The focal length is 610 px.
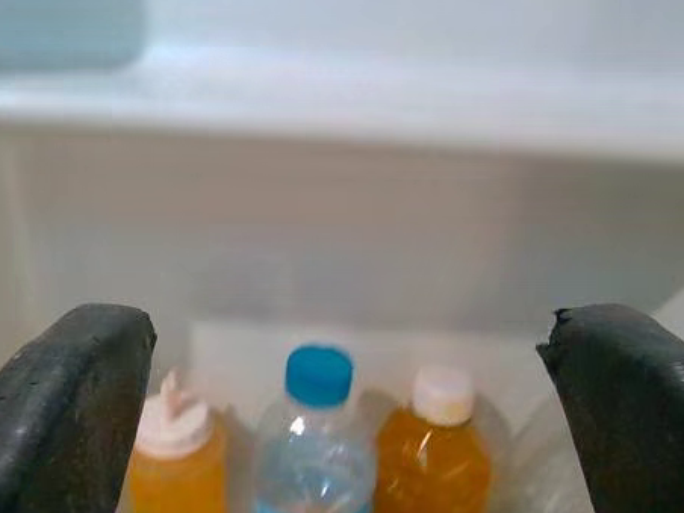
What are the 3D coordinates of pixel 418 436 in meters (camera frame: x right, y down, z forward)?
(0.036, 0.087, 0.290)

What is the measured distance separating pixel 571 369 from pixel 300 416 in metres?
0.19

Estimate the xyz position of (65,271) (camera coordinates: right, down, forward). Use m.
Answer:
(-0.130, 0.007, 0.278)

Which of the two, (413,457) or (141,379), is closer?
(141,379)

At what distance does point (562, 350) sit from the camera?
0.10m

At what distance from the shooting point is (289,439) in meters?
0.28

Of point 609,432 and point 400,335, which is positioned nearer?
point 609,432

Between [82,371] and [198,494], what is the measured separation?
24.3 cm

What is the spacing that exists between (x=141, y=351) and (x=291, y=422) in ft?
0.64

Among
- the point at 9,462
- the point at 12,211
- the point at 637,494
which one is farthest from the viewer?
the point at 12,211

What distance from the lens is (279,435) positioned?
28.1cm

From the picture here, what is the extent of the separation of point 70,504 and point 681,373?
2.85 inches

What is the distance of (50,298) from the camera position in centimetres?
28.3

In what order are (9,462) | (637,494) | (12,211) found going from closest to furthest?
1. (9,462)
2. (637,494)
3. (12,211)

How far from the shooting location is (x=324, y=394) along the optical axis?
25.7 centimetres

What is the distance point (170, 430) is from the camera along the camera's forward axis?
27.7 centimetres

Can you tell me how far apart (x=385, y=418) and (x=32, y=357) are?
0.851 feet

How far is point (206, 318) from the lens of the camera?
29.5 cm

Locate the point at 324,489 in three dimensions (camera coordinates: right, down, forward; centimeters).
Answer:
(-0.8, 10.6, 27.1)

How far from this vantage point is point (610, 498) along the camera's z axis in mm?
83

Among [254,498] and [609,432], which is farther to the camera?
[254,498]

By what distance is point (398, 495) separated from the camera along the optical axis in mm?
294

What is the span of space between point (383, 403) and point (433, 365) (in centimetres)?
3.4
